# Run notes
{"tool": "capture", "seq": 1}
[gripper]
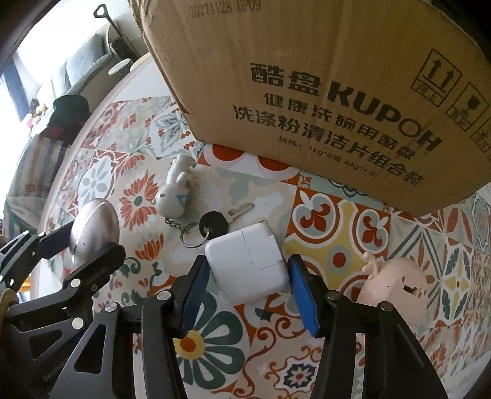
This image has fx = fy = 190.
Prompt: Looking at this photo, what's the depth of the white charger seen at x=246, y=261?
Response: 10.8 cm.

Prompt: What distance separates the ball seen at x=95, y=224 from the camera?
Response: 9.9 cm.

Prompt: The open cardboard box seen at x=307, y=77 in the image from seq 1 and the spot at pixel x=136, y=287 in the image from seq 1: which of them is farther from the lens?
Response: The spot at pixel x=136, y=287 in the image from seq 1.

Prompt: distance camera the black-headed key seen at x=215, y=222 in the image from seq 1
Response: 14.0 cm.

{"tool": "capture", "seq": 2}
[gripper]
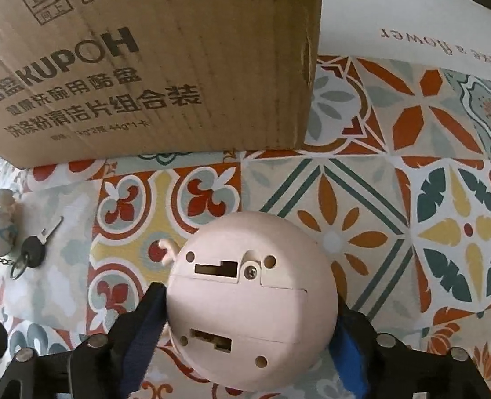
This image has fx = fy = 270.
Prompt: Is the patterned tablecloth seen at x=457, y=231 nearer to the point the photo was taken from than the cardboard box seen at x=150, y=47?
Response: No.

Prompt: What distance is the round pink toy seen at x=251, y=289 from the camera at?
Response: 8.7 cm.

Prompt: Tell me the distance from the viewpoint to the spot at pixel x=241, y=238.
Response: 9.4 cm.

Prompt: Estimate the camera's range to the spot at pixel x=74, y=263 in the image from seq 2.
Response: 13.8 cm.

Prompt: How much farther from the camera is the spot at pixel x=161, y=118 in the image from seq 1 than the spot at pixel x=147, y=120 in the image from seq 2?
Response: 6.5 cm.

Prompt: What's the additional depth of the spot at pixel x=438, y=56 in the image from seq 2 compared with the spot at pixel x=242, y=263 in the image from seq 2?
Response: 9.4 cm.

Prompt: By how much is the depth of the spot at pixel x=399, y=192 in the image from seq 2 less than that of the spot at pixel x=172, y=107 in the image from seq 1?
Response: 6.1 cm.

